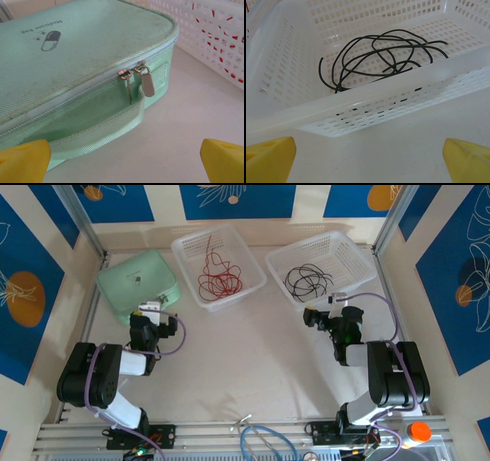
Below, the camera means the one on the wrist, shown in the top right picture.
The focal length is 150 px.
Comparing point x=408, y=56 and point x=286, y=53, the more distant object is point x=408, y=56.
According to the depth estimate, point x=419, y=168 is 5.8 inches from the camera.
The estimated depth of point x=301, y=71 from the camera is 7.8 inches.
